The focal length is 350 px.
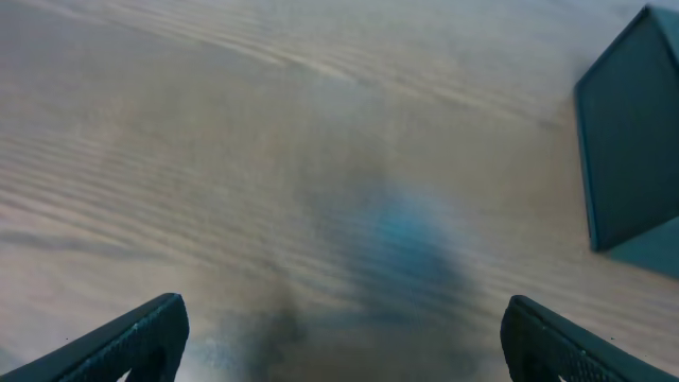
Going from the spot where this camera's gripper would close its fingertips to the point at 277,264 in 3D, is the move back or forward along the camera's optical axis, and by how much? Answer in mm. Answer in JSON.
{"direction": "forward", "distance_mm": 104}

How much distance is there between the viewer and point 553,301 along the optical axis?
0.682ft

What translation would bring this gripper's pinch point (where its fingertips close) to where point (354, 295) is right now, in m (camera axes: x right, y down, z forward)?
(0.008, 0.025, 0.100)

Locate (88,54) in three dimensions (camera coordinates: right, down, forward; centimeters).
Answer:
(-20.2, -10.9, 27.1)

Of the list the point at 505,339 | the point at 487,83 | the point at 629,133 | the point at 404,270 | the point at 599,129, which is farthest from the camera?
the point at 487,83

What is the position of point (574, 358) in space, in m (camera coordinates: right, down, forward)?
(0.045, 0.033, 0.067)

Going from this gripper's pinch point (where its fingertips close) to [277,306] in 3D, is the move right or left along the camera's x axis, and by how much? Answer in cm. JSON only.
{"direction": "left", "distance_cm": 3.4}

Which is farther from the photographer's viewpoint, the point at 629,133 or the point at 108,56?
the point at 108,56

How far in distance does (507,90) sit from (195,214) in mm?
283

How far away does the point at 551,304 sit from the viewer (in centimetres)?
20.7

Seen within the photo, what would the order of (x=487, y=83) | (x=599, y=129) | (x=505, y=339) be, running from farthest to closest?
1. (x=487, y=83)
2. (x=599, y=129)
3. (x=505, y=339)

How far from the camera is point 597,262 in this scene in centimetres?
22.7

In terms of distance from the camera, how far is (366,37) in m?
0.330

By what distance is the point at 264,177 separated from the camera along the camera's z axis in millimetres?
230

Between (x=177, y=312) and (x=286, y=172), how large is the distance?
0.149m

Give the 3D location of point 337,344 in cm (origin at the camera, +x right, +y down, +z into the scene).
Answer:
(-0.2, 8.0, 18.0)

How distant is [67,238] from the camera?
0.192 m

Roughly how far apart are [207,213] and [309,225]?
2.47 inches

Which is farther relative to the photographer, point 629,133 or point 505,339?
point 629,133

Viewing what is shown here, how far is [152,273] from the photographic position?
18.8 centimetres

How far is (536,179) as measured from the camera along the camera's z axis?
0.259 meters

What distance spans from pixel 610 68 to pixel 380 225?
0.779ft

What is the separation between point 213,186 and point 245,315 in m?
0.086

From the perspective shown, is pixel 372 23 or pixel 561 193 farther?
pixel 372 23

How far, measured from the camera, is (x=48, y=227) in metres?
0.194

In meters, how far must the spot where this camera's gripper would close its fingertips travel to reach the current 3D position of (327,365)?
0.097

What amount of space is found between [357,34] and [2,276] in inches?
12.33
